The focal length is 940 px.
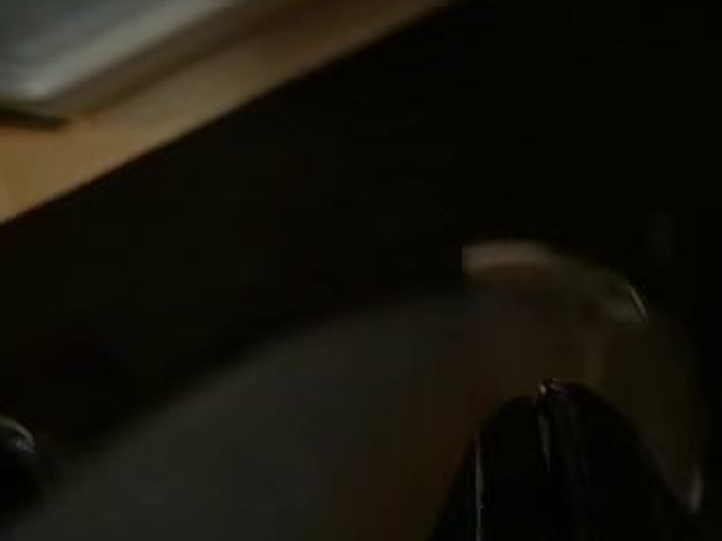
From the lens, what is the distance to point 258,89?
26.41 inches

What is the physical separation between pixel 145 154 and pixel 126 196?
0.035m

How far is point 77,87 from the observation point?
2.134 ft

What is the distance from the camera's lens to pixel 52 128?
2.408 feet

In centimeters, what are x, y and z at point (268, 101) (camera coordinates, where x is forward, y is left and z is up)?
(67.1, 6.4, 11.9)

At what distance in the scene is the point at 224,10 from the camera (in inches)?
23.78

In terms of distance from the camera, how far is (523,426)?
0.306 feet

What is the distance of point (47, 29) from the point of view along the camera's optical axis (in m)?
0.617

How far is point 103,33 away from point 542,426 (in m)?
0.585

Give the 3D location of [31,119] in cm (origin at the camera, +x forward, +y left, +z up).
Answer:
(69.5, 23.2, 10.7)

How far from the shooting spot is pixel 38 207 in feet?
2.448

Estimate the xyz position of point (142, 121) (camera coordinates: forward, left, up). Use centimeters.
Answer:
(70.7, 15.8, 10.9)

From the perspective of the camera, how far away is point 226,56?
67.1 cm

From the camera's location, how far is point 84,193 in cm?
73.0
